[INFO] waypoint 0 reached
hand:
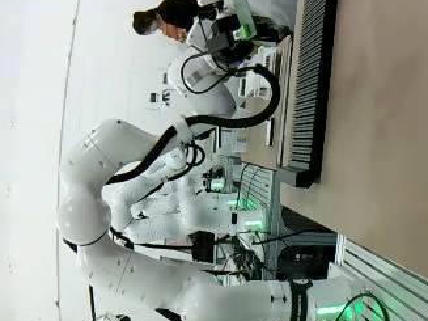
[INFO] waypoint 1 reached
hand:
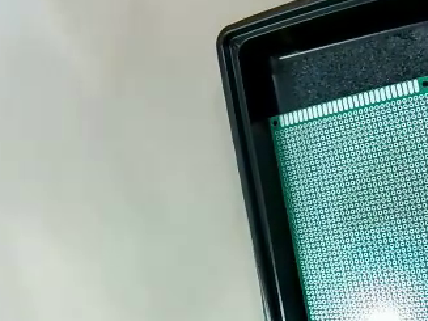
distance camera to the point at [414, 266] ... 189 millimetres
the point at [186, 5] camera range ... 264 millimetres
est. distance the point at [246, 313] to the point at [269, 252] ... 55 millimetres
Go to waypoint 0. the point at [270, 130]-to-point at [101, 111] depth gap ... 2877 millimetres
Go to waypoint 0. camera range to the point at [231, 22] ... 921 millimetres
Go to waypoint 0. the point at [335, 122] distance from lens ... 834 millimetres
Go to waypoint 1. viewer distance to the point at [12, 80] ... 363 millimetres
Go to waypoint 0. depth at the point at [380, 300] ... 880 millimetres
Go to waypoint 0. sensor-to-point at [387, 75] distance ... 632 millimetres
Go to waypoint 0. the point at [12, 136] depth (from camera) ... 5078 millimetres
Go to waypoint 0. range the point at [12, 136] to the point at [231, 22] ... 4772 millimetres
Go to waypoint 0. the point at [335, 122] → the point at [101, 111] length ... 4531 millimetres
